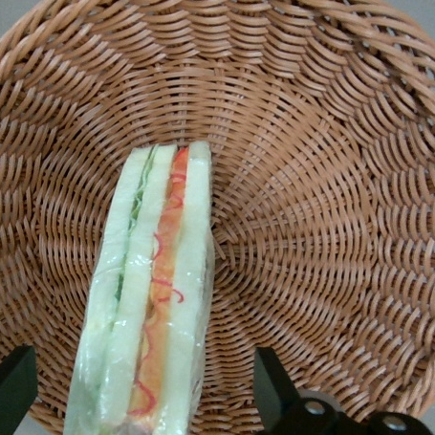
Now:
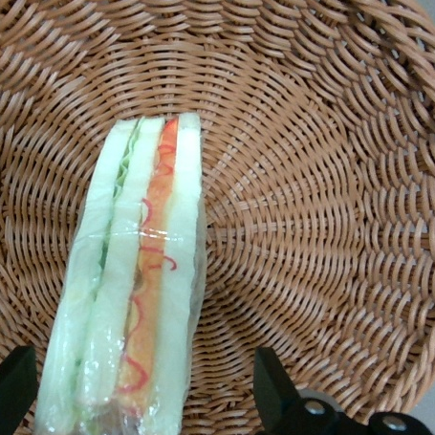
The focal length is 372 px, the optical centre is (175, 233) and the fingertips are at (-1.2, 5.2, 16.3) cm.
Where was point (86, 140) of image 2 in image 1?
[106, 165]
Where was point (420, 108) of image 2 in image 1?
[428, 134]
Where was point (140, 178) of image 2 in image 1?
[152, 210]
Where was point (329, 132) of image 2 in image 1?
[340, 150]
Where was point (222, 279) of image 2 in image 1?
[236, 291]
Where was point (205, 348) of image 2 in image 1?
[222, 352]
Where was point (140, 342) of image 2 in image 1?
[149, 370]
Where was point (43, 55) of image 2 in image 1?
[63, 91]
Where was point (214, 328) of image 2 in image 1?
[231, 334]
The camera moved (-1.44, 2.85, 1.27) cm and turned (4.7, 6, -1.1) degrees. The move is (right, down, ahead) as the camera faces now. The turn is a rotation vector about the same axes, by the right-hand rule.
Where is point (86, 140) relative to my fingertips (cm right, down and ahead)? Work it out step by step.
Same point in image 1: (106, 165)
Lens distortion: small
Corrected for the turn = (106, 165) rotated by (-4.7, -6, 1.1) degrees = (67, 193)
Parallax in y = 193 − 140 = 53 px
Pixels from centre = 193 − 233 = -40 px
Depth = (focal length × move down − pixels from centre × move ahead) ÷ parallax = (372 × 2.85 − (-40) × 1.27) ÷ 53 = (1060.2 − (-50.8)) ÷ 53 = 1111 ÷ 53 = 21.0 cm
Right of the camera = (x − centre x) × depth ÷ focal length = (86 − 175) × 21.0 ÷ 372 = -5.0 cm
Down from the camera = (y − centre y) × depth ÷ focal length = (140 − 233) × 21.0 ÷ 372 = -5.2 cm
From the fingertips = (right, down, depth) − fingertips = (-5.0, -5.2, 21.0) − (-1.2, 5.2, 16.3) = (-3.8, -10.4, 4.7) cm
Is that point where the fingertips would close? no
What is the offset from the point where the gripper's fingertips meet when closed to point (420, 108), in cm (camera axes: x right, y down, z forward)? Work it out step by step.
Same point in image 1: (428, 134)
Lens distortion: small
Corrected for the turn = (428, 134) rotated by (-4.7, -6, 1.1) degrees = (372, 175)
Parallax in y = 175 − 108 = 67 px
Pixels from centre = 175 − 233 = -58 px
Depth = (focal length × move down − pixels from centre × move ahead) ÷ parallax = (372 × 2.85 − (-58) × 1.27) ÷ 67 = (1060.2 − (-73.66)) ÷ 67 = 1133.86 ÷ 67 = 16.9 cm
Right of the camera = (x − centre x) × depth ÷ focal length = (420 − 175) × 16.9 ÷ 372 = 11.1 cm
Down from the camera = (y − centre y) × depth ÷ focal length = (108 − 233) × 16.9 ÷ 372 = -5.7 cm
From the fingertips = (right, down, depth) − fingertips = (11.1, -5.7, 16.9) − (-1.2, 5.2, 16.3) = (12.3, -10.9, 0.6) cm
Is that point where the fingertips would close? no
